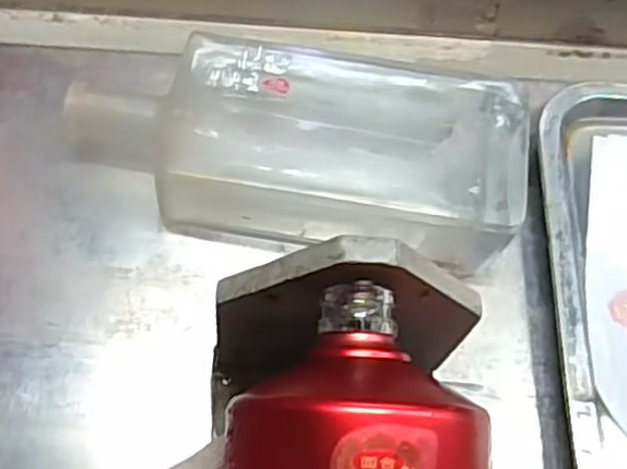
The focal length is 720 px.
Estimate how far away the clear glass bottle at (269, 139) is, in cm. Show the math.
Endpoints: (65, 115), (526, 184)
Physical span: about 23.8 cm
Span in the image = sqrt((526 - 65)^2 + (184 - 115)^2) = 466 px
Distance = focal length * physical span / span in the image = 720 * 23.8 / 466 = 36.8 cm
